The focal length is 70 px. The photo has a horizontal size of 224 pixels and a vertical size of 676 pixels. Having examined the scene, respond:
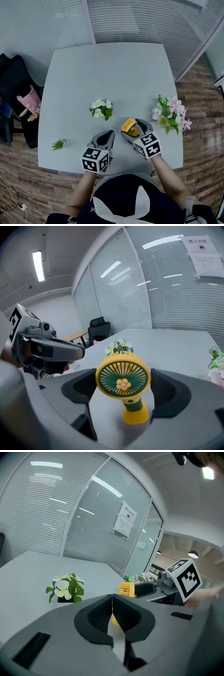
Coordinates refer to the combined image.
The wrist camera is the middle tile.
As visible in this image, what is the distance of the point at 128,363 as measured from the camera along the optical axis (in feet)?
0.231

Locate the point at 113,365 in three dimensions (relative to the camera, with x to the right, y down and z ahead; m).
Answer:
(0.001, 0.031, 0.074)

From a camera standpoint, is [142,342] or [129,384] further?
[142,342]

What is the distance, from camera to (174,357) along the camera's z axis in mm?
230

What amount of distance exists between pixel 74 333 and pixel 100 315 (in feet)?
7.649

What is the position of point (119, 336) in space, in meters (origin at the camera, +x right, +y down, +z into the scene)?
(0.082, -0.017, 0.754)

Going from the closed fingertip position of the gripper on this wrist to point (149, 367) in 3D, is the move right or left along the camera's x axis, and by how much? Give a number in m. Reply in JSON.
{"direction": "right", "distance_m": 0.153}

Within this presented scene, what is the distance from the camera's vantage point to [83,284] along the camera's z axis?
1564mm

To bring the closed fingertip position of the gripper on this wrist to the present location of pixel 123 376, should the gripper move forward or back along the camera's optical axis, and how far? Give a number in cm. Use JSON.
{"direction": "back", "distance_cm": 3.4}

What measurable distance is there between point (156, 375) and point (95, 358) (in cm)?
45.7

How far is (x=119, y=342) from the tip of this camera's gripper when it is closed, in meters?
0.159

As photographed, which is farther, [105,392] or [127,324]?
[127,324]

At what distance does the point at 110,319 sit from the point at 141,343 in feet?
3.042

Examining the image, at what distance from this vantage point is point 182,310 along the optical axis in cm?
38.0

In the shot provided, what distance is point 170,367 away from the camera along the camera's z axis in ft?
0.667

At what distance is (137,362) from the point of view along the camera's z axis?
6.8 centimetres

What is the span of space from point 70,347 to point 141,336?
587 mm

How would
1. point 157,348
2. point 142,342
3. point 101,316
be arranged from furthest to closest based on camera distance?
point 101,316
point 142,342
point 157,348

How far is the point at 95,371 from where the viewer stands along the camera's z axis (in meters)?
0.083

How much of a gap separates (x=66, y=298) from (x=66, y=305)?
1.095ft

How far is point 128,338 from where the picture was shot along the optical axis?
0.619 metres

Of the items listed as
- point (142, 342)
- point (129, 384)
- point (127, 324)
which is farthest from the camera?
point (127, 324)

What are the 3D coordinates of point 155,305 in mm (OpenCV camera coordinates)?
(462, -356, 569)

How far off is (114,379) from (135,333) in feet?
2.255

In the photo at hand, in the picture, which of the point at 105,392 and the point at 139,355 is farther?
the point at 139,355

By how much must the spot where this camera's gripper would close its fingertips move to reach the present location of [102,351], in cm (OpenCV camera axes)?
(-9.2, 5.4, 43.8)

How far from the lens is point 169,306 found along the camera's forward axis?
0.468 meters
